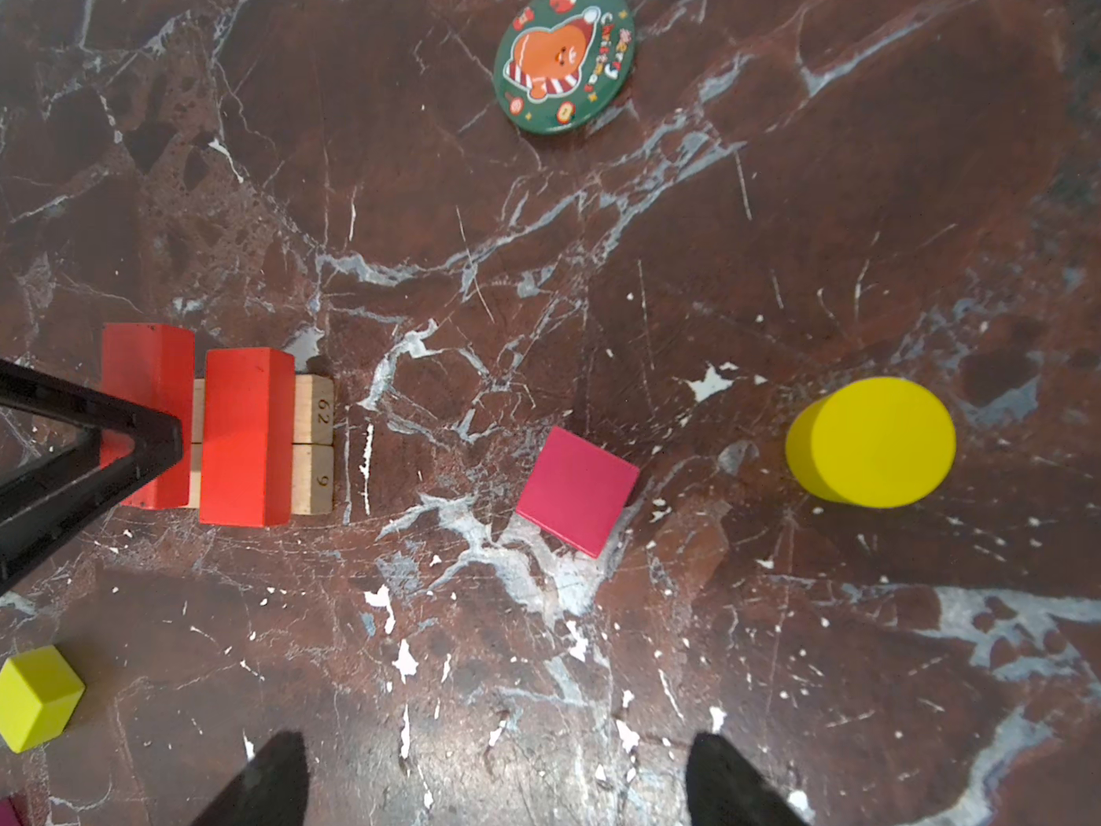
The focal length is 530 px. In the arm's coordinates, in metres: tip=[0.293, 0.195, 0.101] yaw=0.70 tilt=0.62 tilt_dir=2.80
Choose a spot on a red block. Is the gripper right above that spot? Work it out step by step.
Red block: at (250, 377)
Where the gripper would land: (577, 628)
Error right in the picture ≈ -0.110 m
Error up in the picture ≈ 0.082 m
Picture right, in the arm's axes = (cos(yaw), sin(yaw)) = (cos(0.70), sin(0.70)) = (0.765, 0.644)
Picture up, in the arm's axes = (-sin(yaw), cos(yaw)) = (-0.644, 0.765)
Move = error right × picture right + error up × picture up = -0.110 × (0.765, 0.644) + 0.082 × (-0.644, 0.765) = (-0.137, -0.008) m
Target = tip + move = (0.293, 0.195) + (-0.137, -0.008) = (0.156, 0.187) m
Length of the move = √((-0.137)² + (-0.008)²) = 0.137 m
Lined up (within 0.02 m)? 0.137 ≥ 0.02, so no
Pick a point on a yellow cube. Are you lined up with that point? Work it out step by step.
Yellow cube: at (40, 688)
Where the gripper would land: (577, 628)
Error right in the picture ≈ -0.239 m
Error up in the picture ≈ -0.038 m
Picture right, in the arm's axes = (cos(yaw), sin(yaw)) = (cos(0.70), sin(0.70)) = (0.765, 0.644)
Picture up, in the arm's axes = (-sin(yaw), cos(yaw)) = (-0.644, 0.765)
Move = error right × picture right + error up × picture up = -0.239 × (0.765, 0.644) + (-0.038) × (-0.644, 0.765) = (-0.158, -0.183) m
Target = tip + move = (0.293, 0.195) + (-0.158, -0.183) = (0.135, 0.012) m
Length of the move = √((-0.158)² + (-0.183)²) = 0.242 m
Lined up (within 0.02 m)? 0.242 ≥ 0.02, so no
